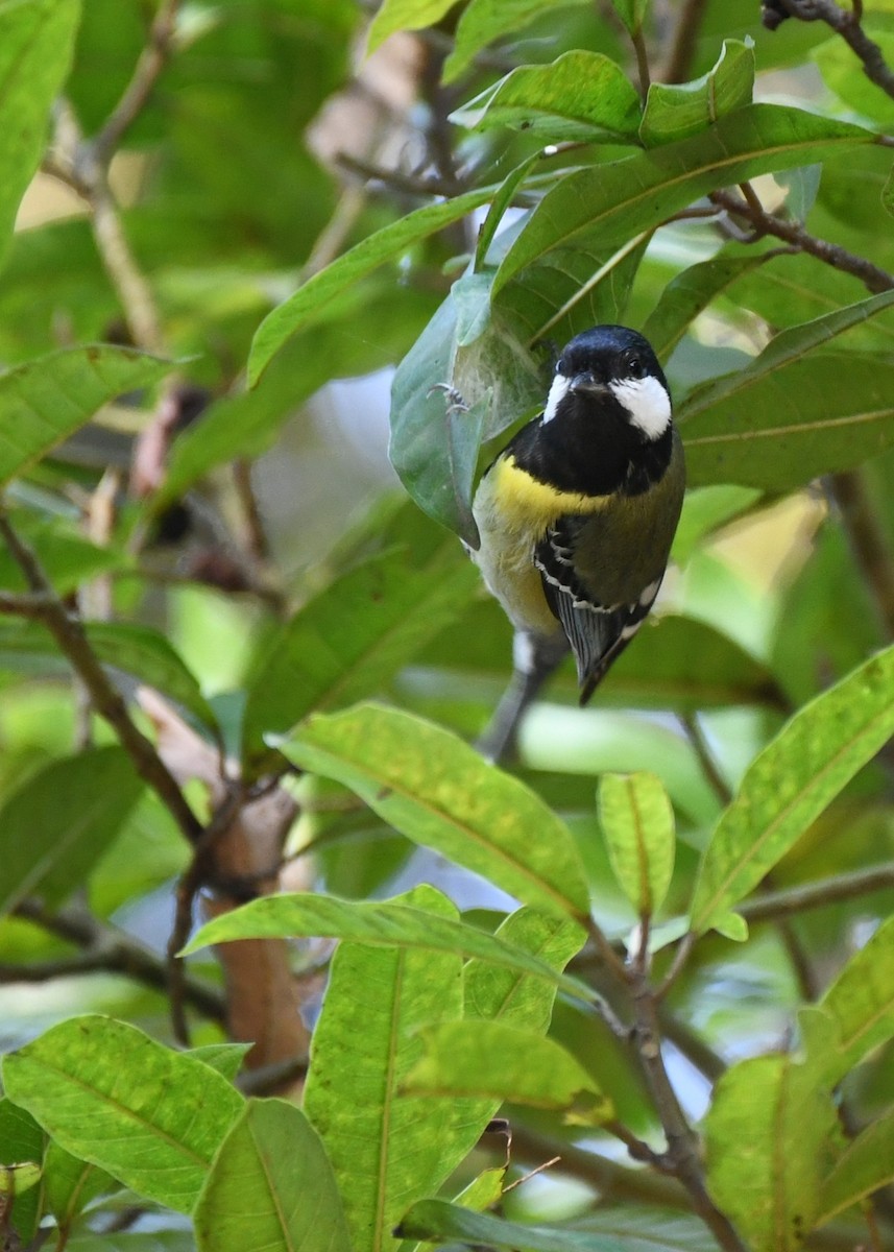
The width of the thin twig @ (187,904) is 0.4 cm.
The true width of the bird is 5.6 cm.
